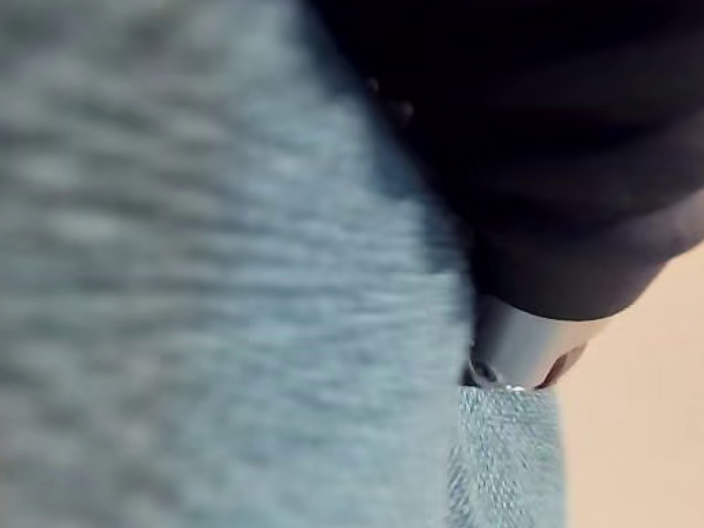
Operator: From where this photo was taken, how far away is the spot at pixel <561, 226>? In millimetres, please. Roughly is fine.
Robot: 83 millimeters.
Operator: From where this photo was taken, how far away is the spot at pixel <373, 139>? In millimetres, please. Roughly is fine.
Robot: 76 millimeters.
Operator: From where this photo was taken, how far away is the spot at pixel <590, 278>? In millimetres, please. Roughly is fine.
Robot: 87 millimeters.
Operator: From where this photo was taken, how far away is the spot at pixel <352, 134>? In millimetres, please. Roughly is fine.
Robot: 73 millimeters.
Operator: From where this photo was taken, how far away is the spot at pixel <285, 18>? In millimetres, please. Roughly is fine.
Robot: 59 millimeters.
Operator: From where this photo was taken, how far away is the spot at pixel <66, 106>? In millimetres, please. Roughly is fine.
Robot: 41 millimeters.
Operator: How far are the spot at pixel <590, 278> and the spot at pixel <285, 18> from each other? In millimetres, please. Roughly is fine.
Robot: 76 millimeters.
